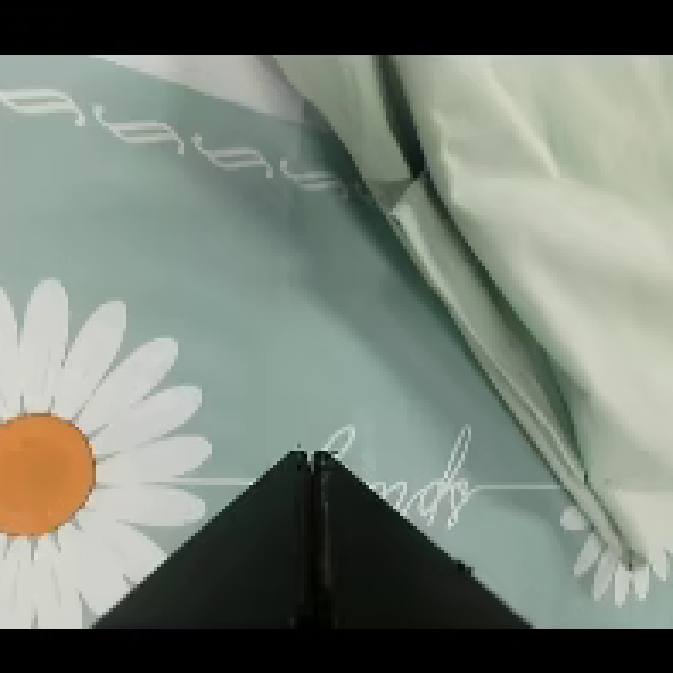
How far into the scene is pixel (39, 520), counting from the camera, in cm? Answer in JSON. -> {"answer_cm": 24.6}
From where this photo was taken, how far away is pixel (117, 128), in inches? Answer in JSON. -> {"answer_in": 10.3}
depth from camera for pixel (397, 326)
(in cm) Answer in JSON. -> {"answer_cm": 33.1}
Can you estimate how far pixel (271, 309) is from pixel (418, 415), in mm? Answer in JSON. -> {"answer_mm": 83}
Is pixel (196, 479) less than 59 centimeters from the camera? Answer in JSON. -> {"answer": true}
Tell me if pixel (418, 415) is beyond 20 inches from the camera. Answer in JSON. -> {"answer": false}
